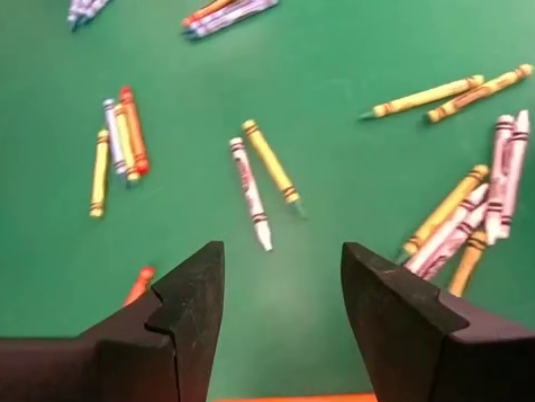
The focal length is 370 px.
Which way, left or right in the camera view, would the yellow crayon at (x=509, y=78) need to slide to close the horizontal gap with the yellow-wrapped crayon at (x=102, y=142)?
Left.
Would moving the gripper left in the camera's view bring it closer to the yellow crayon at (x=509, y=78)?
No.
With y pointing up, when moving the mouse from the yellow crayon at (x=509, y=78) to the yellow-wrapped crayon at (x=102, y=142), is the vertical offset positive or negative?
Negative.
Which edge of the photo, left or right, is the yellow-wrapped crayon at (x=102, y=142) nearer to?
Left.
